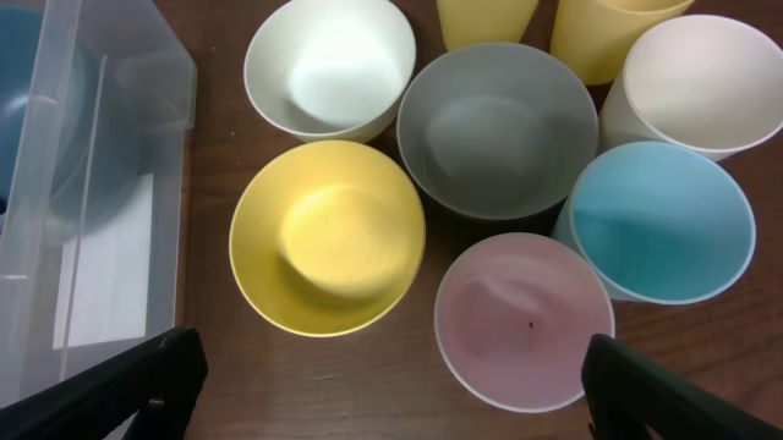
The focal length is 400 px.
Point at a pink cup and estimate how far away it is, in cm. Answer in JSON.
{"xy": [523, 306], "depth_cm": 24.8}
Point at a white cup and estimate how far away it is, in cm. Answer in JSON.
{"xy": [330, 59], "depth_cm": 31.6}
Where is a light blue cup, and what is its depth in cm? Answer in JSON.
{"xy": [656, 221], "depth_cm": 23.0}
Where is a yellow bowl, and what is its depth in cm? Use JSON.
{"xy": [327, 237], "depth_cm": 27.8}
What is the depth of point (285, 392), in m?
0.256
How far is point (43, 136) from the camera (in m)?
0.170
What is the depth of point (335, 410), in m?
0.249
